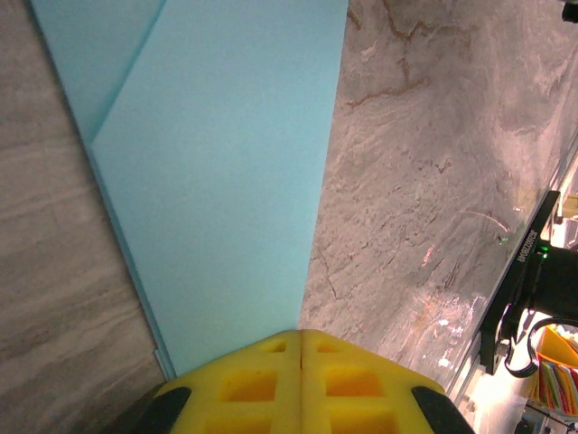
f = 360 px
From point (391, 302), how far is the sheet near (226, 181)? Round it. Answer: 9 centimetres
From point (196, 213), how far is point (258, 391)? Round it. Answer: 4 centimetres
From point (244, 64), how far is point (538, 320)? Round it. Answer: 40 centimetres
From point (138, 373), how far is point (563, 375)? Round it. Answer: 73 centimetres
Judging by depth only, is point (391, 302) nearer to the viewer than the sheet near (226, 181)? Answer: no
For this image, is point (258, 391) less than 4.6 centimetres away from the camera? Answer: no
